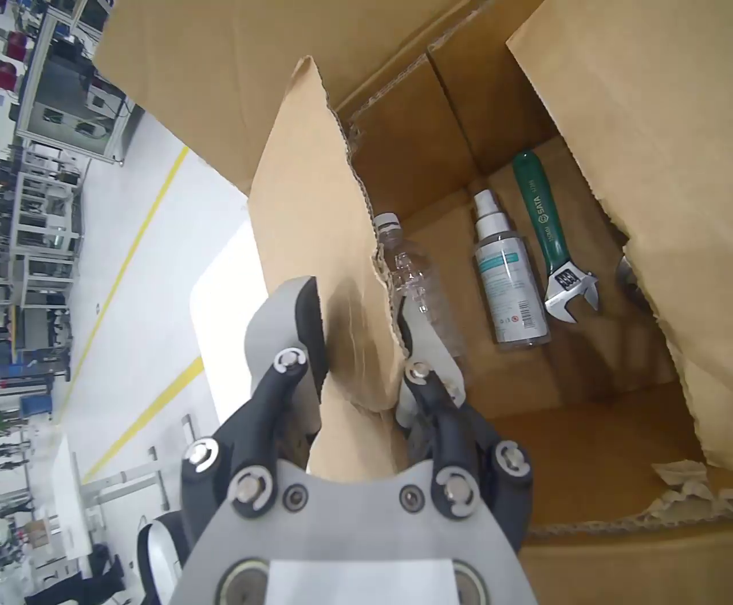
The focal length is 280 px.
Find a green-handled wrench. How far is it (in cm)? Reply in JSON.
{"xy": [549, 234], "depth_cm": 21.8}
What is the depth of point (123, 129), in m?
2.383
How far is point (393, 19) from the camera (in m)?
0.121
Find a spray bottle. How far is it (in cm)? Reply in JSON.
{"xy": [507, 281], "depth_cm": 21.9}
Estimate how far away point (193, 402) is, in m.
1.752
